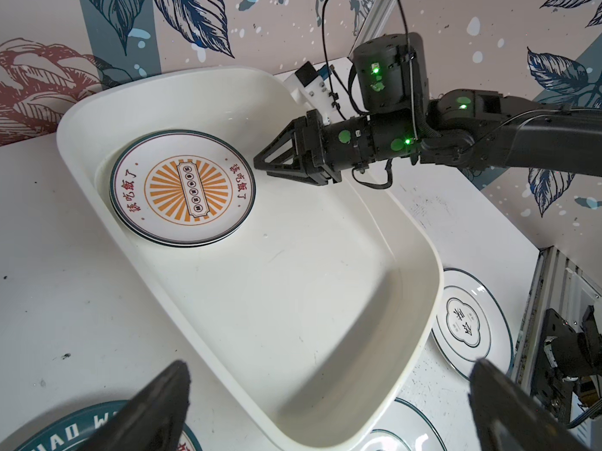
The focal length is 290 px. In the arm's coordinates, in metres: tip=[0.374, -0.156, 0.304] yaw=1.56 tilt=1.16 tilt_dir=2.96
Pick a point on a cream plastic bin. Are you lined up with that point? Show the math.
Cream plastic bin: pixel (301, 303)
Going straight down, the gripper lands at: (225, 426)
Error right in the image: about 0.074 m
Error up in the image: about 0.132 m
Image right, in the arm's axes = (cos(yaw), sin(yaw)) = (cos(1.56), sin(1.56)) = (0.011, 1.000)
Image up, in the arm's axes = (-sin(yaw), cos(yaw)) = (-1.000, 0.011)
Move = error right * image right + error up * image up = 0.074 * (0.011, 1.000) + 0.132 * (-1.000, 0.011) = (-0.131, 0.075) m
New position = tip + move = (0.374, -0.156) + (-0.131, 0.075) = (0.243, -0.081) m
Length of the move = sqrt((-0.131)^2 + 0.075^2) = 0.151 m
Lined up (within 0.02 m)? 0.151 >= 0.02, so no
